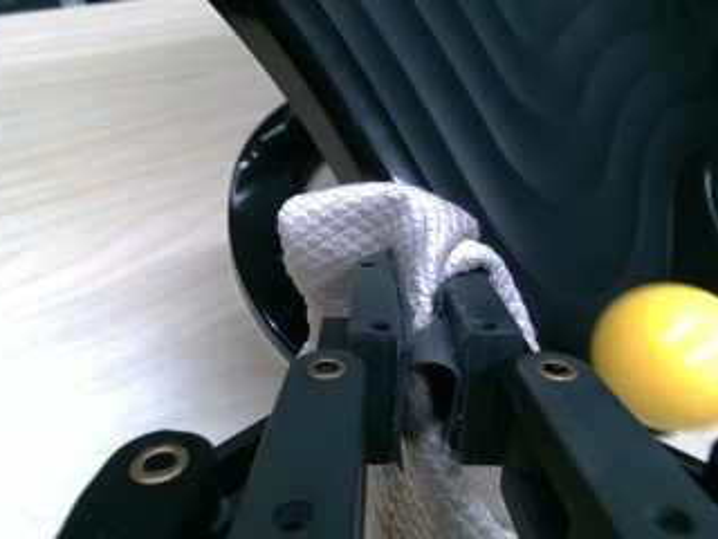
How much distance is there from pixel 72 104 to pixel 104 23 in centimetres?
10.0

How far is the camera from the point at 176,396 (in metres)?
0.217

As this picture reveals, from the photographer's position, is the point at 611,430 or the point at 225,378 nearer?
the point at 611,430

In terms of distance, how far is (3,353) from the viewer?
0.217 m

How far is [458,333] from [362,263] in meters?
0.030

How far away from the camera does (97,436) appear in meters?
0.203

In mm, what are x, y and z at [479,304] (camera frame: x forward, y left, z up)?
(87, -22, -6)

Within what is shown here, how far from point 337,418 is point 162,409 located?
0.580ft

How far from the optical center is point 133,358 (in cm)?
22.4

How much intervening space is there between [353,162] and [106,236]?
191mm

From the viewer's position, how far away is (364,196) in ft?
0.357

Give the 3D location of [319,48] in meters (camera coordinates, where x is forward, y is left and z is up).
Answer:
(0.120, 0.010, 0.055)

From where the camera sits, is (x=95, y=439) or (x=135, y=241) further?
(x=135, y=241)

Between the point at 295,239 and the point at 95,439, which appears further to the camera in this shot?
the point at 95,439

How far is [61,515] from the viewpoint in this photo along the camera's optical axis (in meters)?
0.185

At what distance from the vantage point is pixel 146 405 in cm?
21.2

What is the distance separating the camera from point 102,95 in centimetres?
32.4
